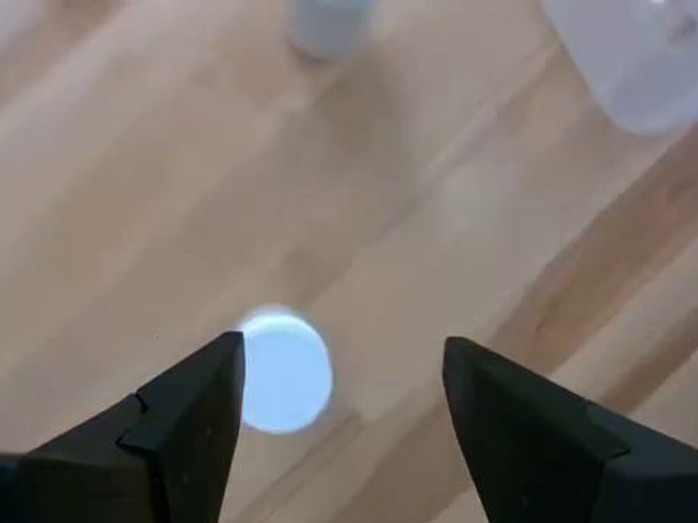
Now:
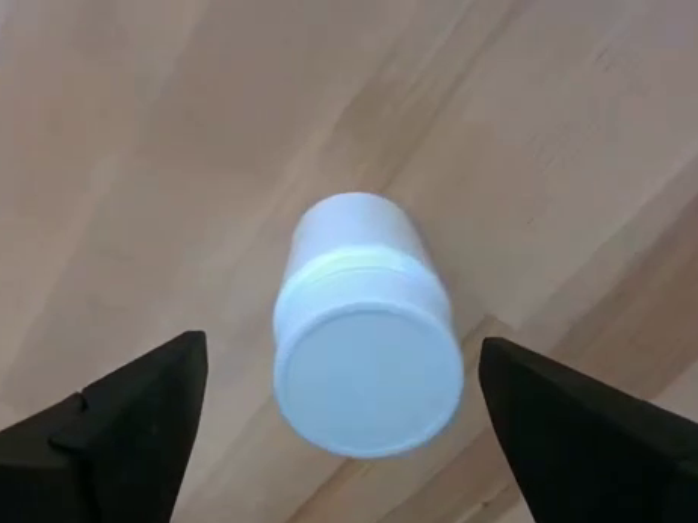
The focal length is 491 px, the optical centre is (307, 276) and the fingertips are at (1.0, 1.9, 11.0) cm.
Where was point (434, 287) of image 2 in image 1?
[325, 359]
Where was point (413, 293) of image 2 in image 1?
[316, 340]
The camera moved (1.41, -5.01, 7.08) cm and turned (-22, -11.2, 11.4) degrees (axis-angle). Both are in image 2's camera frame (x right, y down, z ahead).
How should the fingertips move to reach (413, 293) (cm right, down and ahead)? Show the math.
In image 1: (316, 340)
Lens distortion: small
With the camera's turn undone = (316, 340) rotated by (22, 11.2, -11.4) degrees = (409, 135)
Disparity in y = 135 - 293 = -158 px
Pixels from centre = 135 - 276 = -141 px
Depth = (focal length * move down - pixels from centre * move ahead) / disparity = (491 * (-5.01) - (-141) * 7.08) / (-158) = (-2459.91 - (-998.28)) / (-158) = -1461.63 / (-158) = 9.3 cm
Right of the camera = (x - centre x) * depth / focal length = (413 - 307) * 9.3 / 491 = 2.0 cm
Down from the camera = (y - centre y) * depth / focal length = (293 - 276) * 9.3 / 491 = 0.3 cm
Offset = (right, down, depth) - fingertips = (2.0, 0.3, 9.3) - (1.0, 1.9, 11.0) = (1.0, -1.6, -1.7) cm
Between the fingers? no
